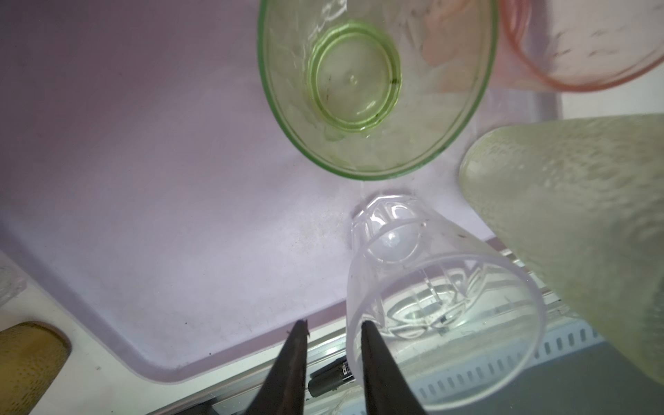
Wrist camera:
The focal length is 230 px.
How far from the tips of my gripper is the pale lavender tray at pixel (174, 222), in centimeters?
14.7

